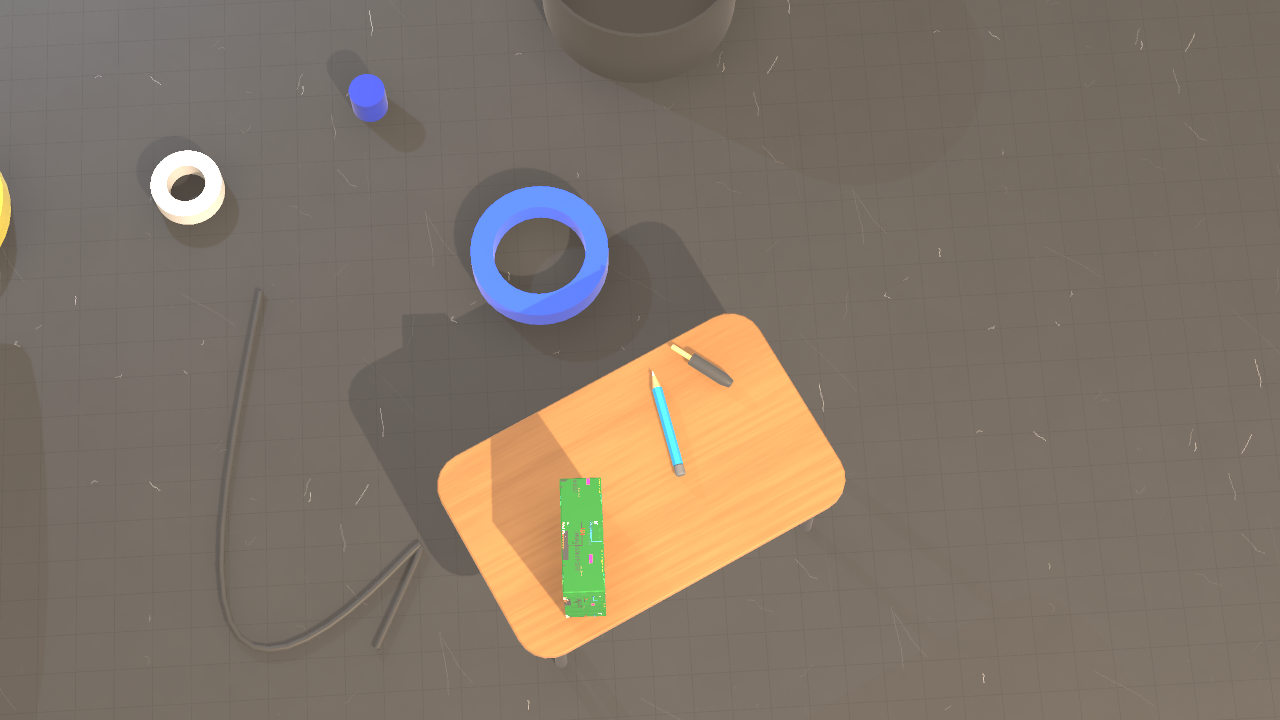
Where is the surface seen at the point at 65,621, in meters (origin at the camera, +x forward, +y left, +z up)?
(1.979, 0.453, -0.206)

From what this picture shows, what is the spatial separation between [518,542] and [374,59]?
19.06 inches

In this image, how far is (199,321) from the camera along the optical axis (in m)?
2.058

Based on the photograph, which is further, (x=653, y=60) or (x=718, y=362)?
(x=653, y=60)

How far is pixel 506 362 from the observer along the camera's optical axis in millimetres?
2046

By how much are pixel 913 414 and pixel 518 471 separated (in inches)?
13.51

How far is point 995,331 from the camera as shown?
6.741ft

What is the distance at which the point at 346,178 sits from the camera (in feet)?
6.881

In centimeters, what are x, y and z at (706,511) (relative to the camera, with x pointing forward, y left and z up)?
(188.8, -5.0, -11.4)

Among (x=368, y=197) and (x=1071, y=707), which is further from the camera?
(x=368, y=197)

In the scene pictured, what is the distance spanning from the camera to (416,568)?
1.989 m

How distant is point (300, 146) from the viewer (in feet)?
6.910

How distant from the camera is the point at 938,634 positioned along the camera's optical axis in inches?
77.78

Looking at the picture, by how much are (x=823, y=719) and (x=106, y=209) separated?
28.54 inches

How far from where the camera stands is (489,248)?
205.2cm

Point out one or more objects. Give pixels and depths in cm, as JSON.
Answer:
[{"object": "box", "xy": [582, 547], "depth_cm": 179.5}]

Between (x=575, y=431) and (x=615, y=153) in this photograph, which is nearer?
(x=575, y=431)

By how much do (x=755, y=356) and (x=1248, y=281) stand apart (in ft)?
1.445
